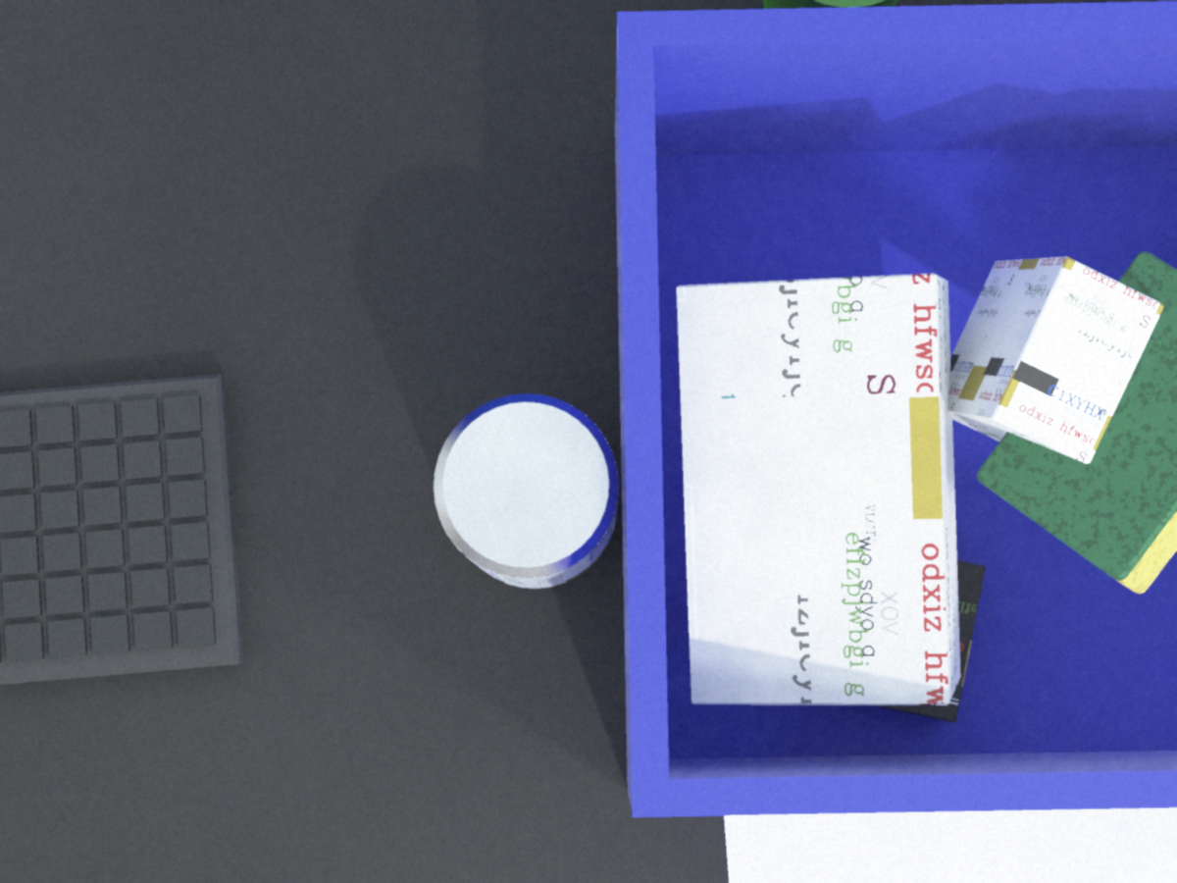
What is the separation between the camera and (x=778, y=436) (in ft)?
2.571

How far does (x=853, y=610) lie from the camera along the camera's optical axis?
779mm

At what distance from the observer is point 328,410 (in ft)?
3.043

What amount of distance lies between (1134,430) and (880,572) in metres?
0.108

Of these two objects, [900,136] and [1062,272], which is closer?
[1062,272]

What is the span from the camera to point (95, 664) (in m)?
0.902

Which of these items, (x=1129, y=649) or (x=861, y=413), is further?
(x=1129, y=649)

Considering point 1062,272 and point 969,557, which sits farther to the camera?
point 969,557

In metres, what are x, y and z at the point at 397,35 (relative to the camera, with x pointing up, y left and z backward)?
(0.188, 0.088, -0.947)

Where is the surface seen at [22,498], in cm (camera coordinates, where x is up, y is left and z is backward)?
(-2.5, 25.2, -90.7)

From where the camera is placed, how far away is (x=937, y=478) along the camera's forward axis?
0.770 m

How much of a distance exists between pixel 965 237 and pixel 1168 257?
9.3cm

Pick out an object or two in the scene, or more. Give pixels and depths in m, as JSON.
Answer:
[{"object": "can", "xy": [528, 490], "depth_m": 0.812}, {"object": "sponge", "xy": [1124, 466], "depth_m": 0.753}]

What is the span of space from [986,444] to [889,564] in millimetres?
165

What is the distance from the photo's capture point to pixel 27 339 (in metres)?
0.932

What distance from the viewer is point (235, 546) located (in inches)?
36.15

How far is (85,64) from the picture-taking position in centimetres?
94.6

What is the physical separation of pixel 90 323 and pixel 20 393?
4.6 centimetres
